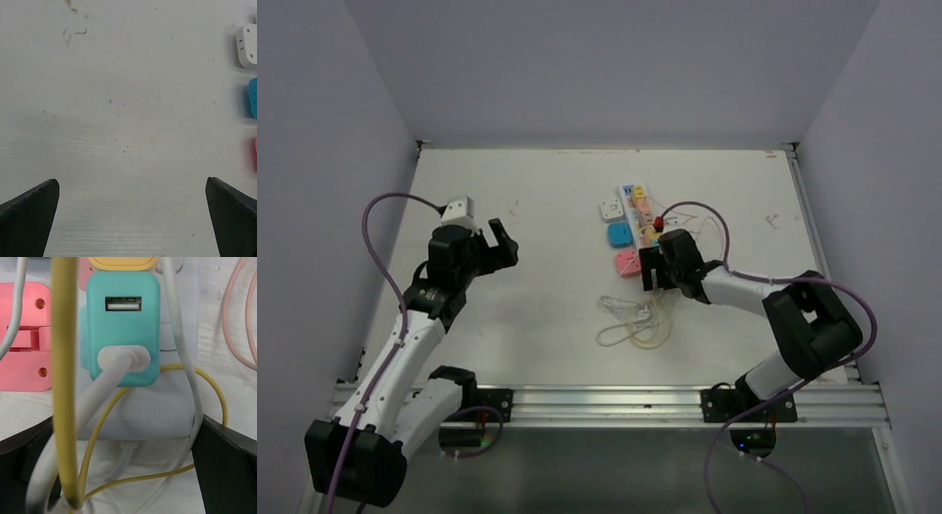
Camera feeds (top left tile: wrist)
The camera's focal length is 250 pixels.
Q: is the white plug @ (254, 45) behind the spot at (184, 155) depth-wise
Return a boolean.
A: True
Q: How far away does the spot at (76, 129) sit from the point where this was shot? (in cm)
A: Roughly 29.4 cm.
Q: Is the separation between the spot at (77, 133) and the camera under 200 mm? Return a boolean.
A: False
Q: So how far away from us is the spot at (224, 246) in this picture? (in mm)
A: Roughly 111 mm.
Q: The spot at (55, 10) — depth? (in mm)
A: Roughly 310 mm.
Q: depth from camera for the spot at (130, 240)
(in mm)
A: Roughly 292 mm.
